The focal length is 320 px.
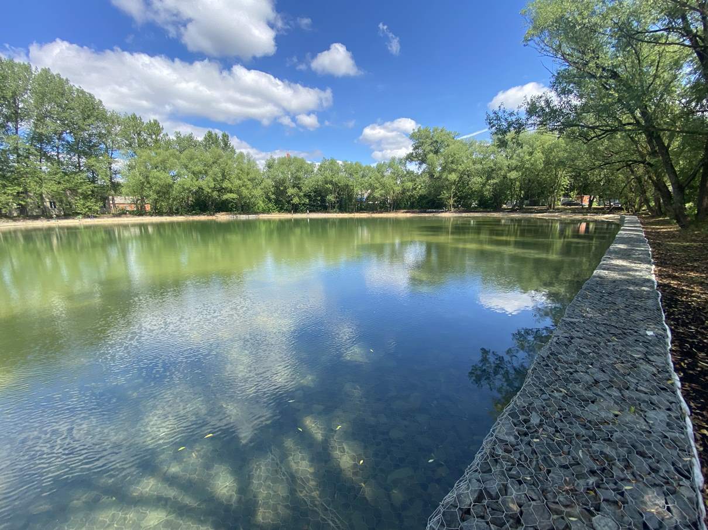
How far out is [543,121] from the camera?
10.9 metres

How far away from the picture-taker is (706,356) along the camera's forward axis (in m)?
3.81

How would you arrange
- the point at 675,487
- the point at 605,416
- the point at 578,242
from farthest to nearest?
the point at 578,242 > the point at 605,416 > the point at 675,487

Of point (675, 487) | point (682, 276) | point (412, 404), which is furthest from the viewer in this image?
point (682, 276)

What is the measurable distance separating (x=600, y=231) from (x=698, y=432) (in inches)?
918

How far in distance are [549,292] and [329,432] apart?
7067 mm

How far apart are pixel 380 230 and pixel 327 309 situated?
2055 cm

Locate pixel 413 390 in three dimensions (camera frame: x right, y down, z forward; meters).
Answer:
(0.76, 1.60, 4.14)

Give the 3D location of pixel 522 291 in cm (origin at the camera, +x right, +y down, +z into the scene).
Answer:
(428, 68, 826)

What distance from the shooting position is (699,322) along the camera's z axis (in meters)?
4.75

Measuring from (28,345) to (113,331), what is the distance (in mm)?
1165

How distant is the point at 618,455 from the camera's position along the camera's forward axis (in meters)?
2.39

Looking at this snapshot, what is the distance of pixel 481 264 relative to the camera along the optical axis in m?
11.7

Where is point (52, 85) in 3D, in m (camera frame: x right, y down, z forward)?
(-33.90, -20.19, 36.50)

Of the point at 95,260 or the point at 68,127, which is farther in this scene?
the point at 68,127

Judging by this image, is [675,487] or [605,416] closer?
[675,487]

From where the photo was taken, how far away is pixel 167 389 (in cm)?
422

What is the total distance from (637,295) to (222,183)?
49.9 m

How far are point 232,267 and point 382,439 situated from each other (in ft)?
32.3

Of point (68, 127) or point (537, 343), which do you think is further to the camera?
point (68, 127)

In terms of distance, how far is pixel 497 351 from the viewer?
514 cm

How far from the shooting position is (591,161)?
21.2 m

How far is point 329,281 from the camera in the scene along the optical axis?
9711mm
